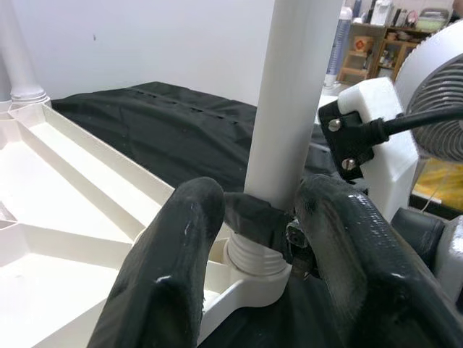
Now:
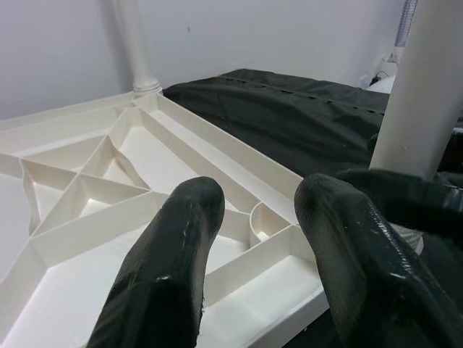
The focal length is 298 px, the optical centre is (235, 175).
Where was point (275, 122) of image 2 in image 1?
[178, 142]
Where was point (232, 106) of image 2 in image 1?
[135, 122]
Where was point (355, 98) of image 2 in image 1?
hidden
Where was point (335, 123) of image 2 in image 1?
[237, 145]
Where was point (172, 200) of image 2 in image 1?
on the gripper
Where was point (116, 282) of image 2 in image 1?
on the gripper
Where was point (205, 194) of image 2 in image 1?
on the gripper
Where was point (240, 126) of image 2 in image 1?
[139, 145]
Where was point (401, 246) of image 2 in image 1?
on the gripper
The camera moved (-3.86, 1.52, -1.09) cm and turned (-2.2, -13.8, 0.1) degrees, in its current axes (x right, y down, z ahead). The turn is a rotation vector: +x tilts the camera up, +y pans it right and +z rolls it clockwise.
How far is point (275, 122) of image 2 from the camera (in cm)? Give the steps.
Same point in image 1: (178, 142)
Lens distortion: small
Without the rotation = (178, 142) rotated by (2.2, 13.8, -0.1) degrees = (250, 131)
Shift in x = 250 - 275 = -25 px
Pixels from centre = 250 - 235 = 15 px
Depth = (focal length · move right - pixels from centre · move ahead) / shift = (298 · (-3.86) - 15 · (-1.09)) / (-25) = (-1150.28 - (-16.35)) / (-25) = -1133.93 / (-25) = 45.4 cm
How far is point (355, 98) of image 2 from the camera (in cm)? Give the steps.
Same point in image 1: hidden, so can't triangulate
Depth ≈ 51.5 cm
